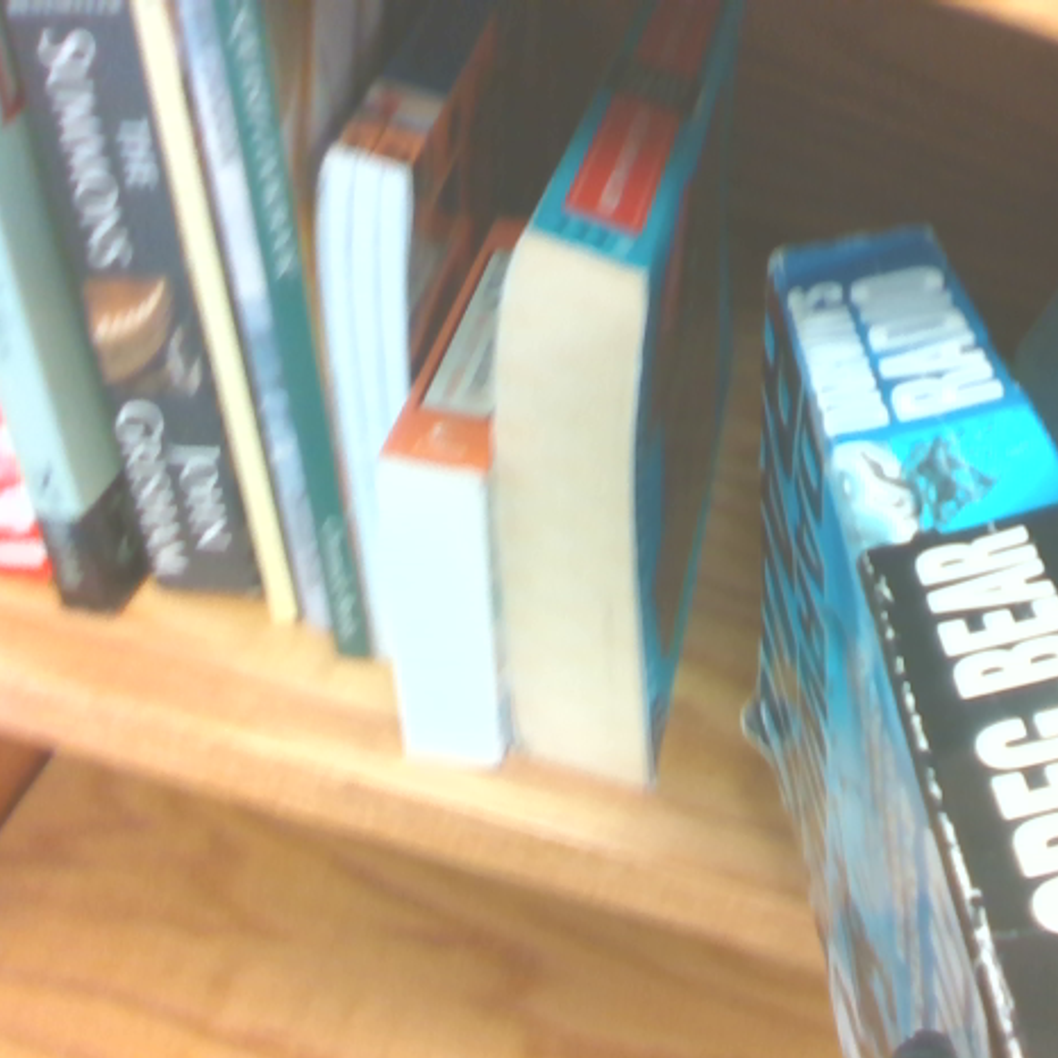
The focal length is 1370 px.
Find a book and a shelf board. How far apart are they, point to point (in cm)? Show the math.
Book: at (614, 353), depth ≈ 26.8 cm
Shelf board: at (185, 691), depth ≈ 32.7 cm
Difference across the image ≈ 12.7 cm
Depth difference = 32.7 - 26.8 = 5.9 cm
Distance = sqrt(difference across the image^2 + depth difference^2) = sqrt(12.7^2 + 5.9^2) = 14.0 cm
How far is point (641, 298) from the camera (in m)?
0.263
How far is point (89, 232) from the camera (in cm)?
28.7
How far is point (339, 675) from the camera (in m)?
0.338
